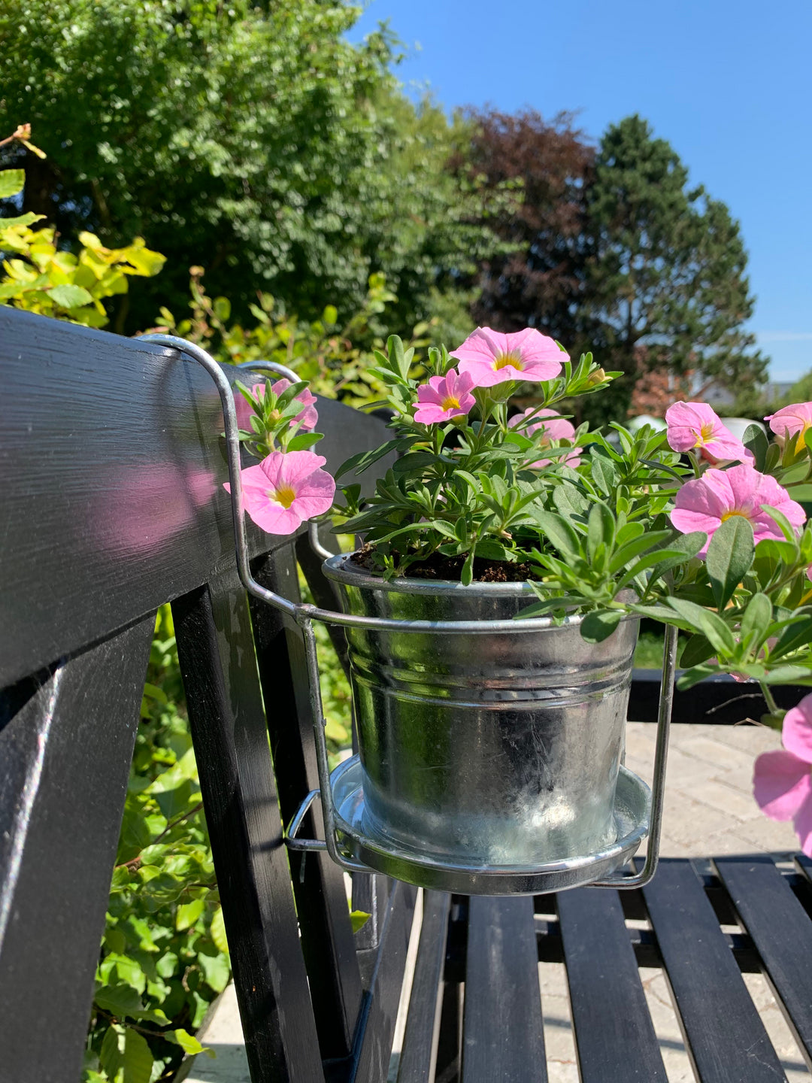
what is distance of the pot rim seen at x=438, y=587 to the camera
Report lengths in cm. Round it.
Estimated at 40 centimetres.

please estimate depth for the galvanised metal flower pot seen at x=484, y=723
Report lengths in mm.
It's 409 millimetres away.

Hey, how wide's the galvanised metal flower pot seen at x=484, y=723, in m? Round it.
I'd say 0.14 metres.

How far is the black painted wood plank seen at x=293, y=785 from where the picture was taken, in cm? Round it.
About 56 centimetres.

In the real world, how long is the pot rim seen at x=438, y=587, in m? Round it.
0.13 metres end to end.

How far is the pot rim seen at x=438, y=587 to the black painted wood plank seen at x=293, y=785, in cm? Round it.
Looks like 21 centimetres.

